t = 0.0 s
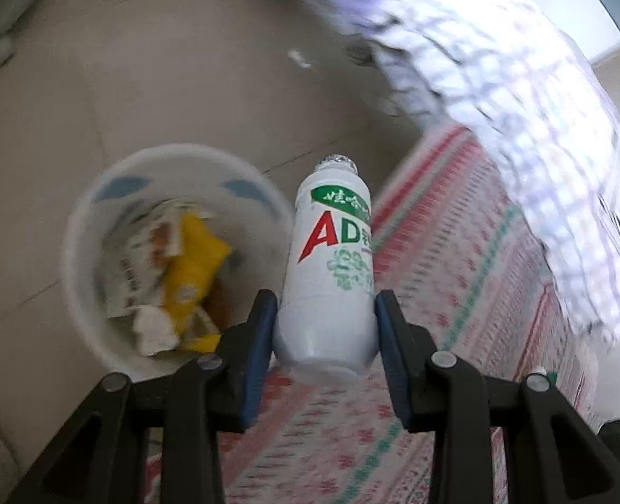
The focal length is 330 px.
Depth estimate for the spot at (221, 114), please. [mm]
That's 580mm.
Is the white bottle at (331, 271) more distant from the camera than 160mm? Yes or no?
No.
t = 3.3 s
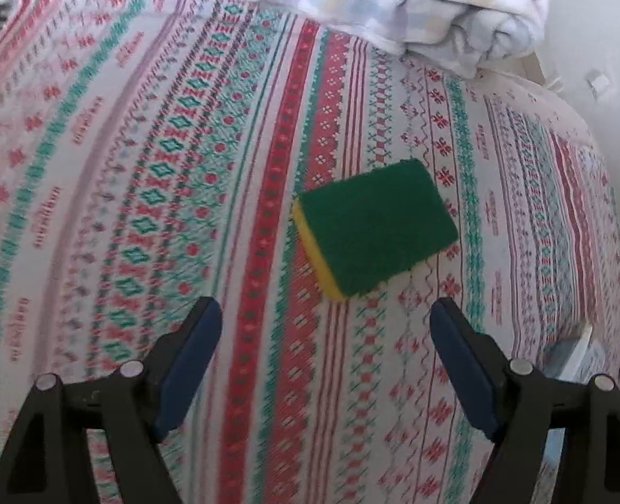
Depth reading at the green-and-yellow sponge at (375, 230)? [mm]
That's 164mm.
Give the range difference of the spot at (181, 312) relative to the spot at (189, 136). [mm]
Something like -25mm.
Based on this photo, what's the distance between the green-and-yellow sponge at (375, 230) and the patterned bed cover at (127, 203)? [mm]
I get 139mm.
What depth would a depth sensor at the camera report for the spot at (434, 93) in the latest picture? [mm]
The spot at (434, 93) in the latest picture sits about 250mm away.
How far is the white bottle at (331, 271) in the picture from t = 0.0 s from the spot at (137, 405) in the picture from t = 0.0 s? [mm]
They're about 72mm apart.
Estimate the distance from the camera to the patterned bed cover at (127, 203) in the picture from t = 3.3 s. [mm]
Around 163mm.
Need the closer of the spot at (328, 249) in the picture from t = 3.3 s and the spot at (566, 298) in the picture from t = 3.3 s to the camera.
The spot at (328, 249) in the picture from t = 3.3 s.
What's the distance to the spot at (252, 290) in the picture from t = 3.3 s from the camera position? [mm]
It's roughly 171mm from the lens.
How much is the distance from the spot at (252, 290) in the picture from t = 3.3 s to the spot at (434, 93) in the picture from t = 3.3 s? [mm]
Best guess: 229mm.
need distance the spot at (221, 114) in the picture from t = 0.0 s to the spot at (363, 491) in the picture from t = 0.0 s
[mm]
It's about 637mm.
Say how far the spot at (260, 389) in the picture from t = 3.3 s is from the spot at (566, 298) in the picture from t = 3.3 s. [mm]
Somewhere around 274mm.
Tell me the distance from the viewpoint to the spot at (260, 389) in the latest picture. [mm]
The spot at (260, 389) in the latest picture sits about 157mm away.
